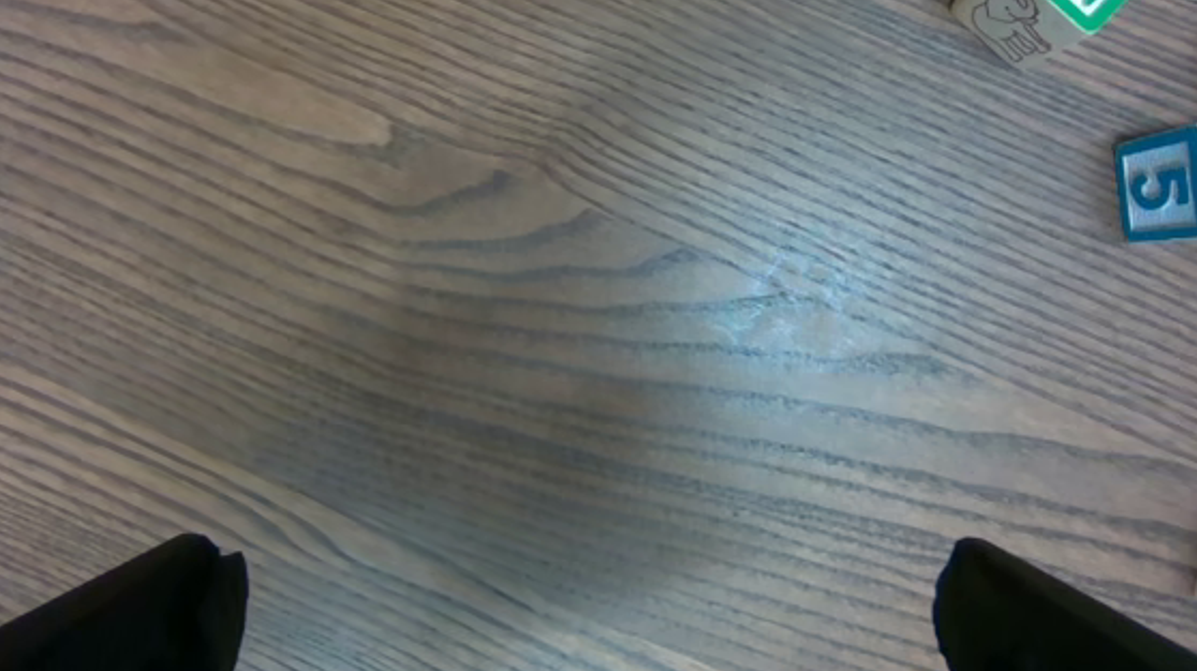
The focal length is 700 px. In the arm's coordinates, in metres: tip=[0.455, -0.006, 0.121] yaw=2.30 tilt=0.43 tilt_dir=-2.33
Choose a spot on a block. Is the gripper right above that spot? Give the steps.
Block: pixel (1185, 166)
Going straight down, the gripper lands at: (574, 428)
Gap right in the picture: about 0.161 m
Gap up in the picture: about 0.077 m
Picture right, in the arm's axes = (cos(yaw), sin(yaw)) = (cos(2.30), sin(2.30)) = (-0.666, 0.746)
Picture up, in the arm's axes = (-sin(yaw), cos(yaw)) = (-0.746, -0.666)
Move = gap right * picture right + gap up * picture up = 0.161 * (-0.666, 0.746) + 0.077 * (-0.746, -0.666) = (-0.165, 0.069) m
Target = tip + move = (0.455, -0.006) + (-0.165, 0.069) = (0.290, 0.063) m
Distance to move = sqrt((-0.165)^2 + 0.069^2) = 0.179 m
Lined up (within 0.02 m)? 0.179 >= 0.02, so no
